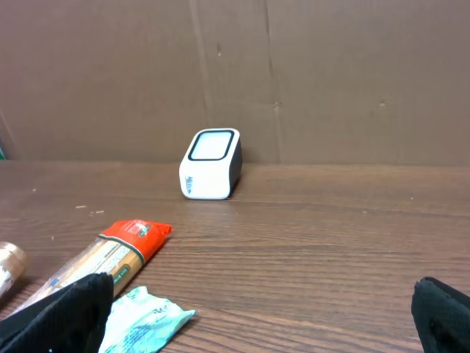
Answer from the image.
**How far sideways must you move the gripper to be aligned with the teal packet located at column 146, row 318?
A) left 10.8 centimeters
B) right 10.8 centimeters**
A

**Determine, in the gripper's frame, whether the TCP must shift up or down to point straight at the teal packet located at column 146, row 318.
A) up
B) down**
B

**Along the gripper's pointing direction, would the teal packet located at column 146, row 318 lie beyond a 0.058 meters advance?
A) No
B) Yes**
B

